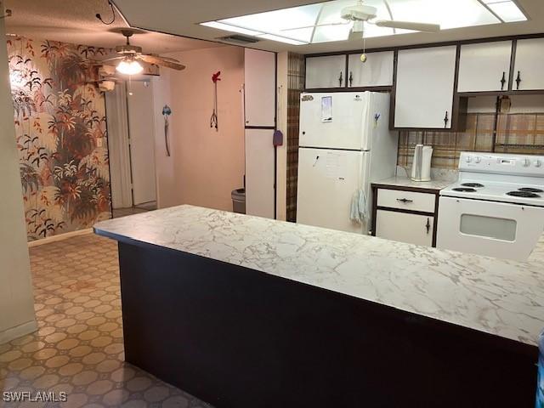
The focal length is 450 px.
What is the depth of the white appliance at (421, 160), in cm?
414.1
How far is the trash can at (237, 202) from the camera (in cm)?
526.6
